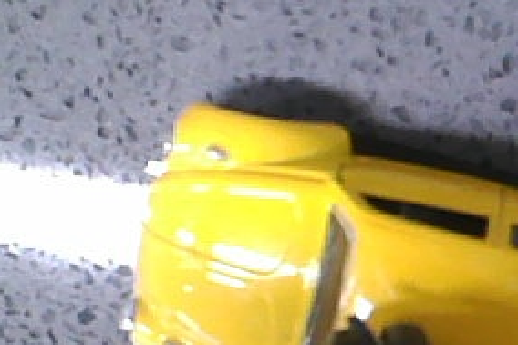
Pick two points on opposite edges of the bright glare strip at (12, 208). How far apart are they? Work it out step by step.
Real span ~ 1.5 cm
Edge pixels: (6, 246), (20, 166)
Span in the image = sqrt((20 - 6)**2 + (246 - 166)**2) = 81 px
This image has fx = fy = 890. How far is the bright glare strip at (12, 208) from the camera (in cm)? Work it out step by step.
Depth = focal length * real span / span in the image = 890 * 1.5 / 81 = 16.5 cm
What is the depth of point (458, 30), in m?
0.158
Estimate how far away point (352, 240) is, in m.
0.129
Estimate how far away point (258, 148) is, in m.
0.140
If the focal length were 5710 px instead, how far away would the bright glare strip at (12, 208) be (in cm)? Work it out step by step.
Depth = focal length * real span / span in the image = 5710 * 1.5 / 81 = 105.7 cm
